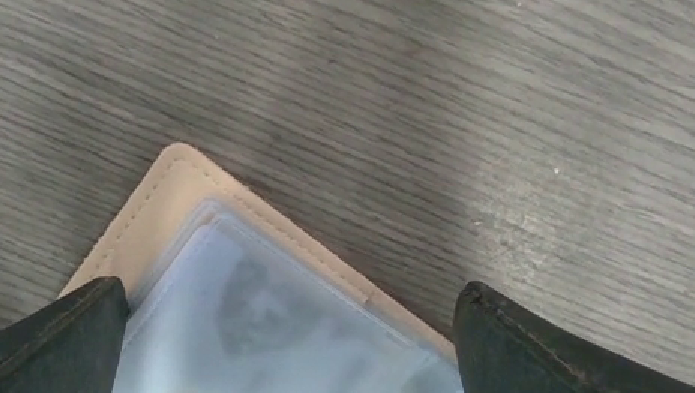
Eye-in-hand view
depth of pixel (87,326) That's 120 mm.
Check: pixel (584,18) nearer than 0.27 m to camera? Yes.
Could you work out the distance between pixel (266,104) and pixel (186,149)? Looks like 21 mm.
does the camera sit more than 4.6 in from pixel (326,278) Yes.
